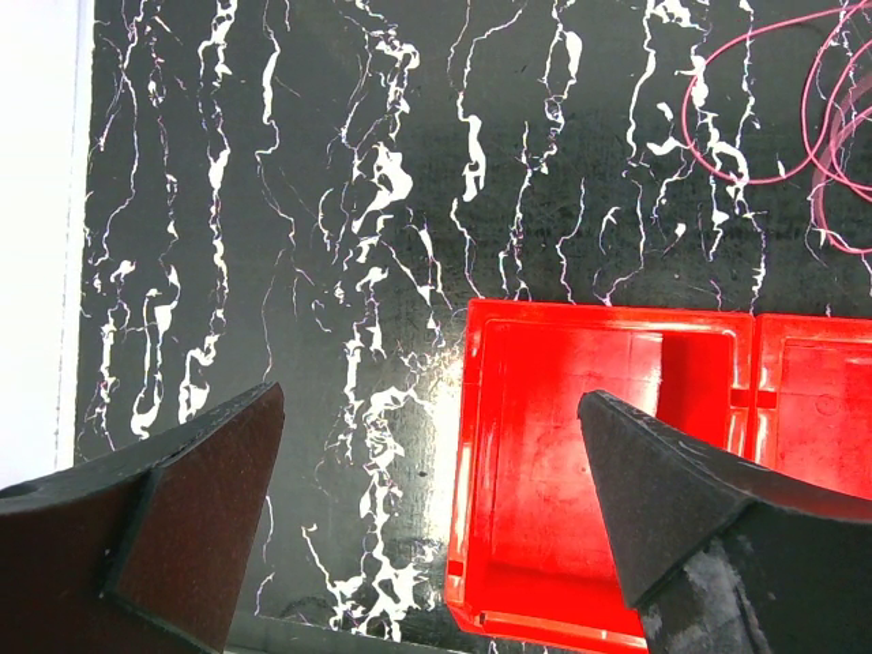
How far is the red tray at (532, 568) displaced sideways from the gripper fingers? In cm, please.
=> Approximately 5.7 centimeters right.
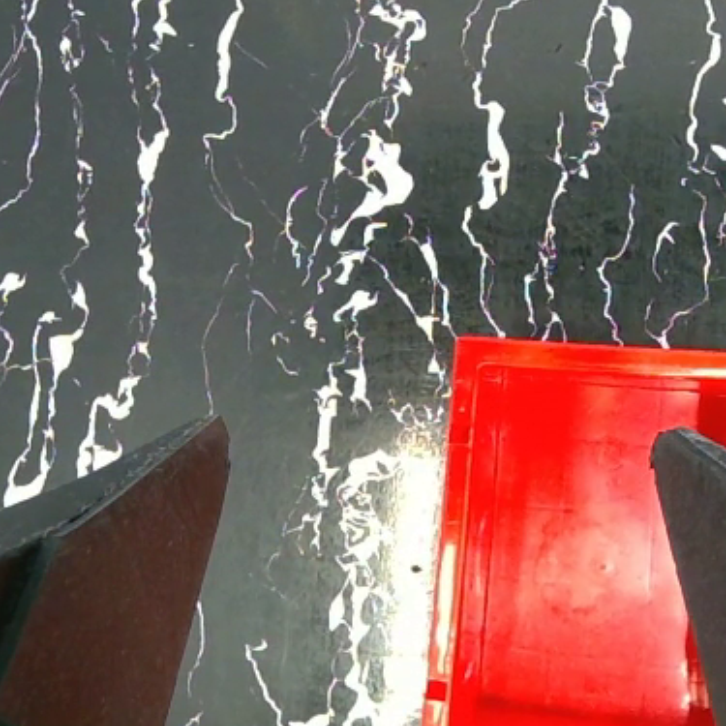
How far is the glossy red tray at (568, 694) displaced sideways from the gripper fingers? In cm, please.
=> Approximately 5.2 centimeters right.
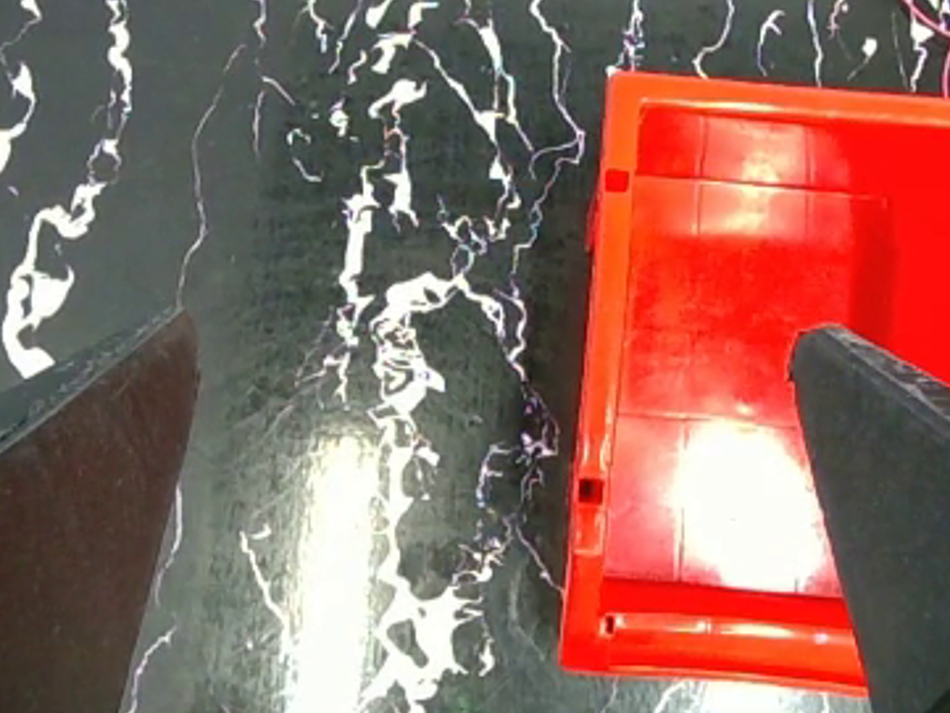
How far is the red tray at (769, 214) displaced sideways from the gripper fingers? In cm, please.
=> Approximately 9.5 centimeters right.
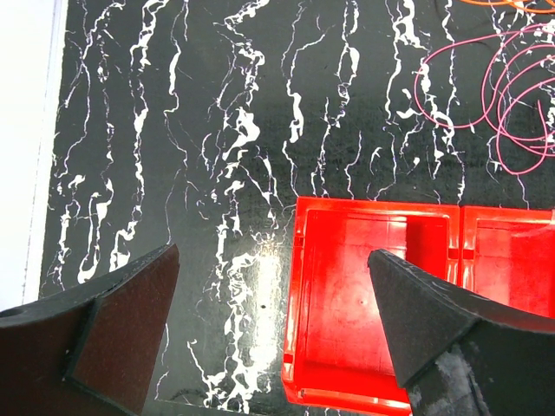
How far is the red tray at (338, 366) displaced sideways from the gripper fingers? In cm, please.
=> Approximately 5.9 centimeters right.
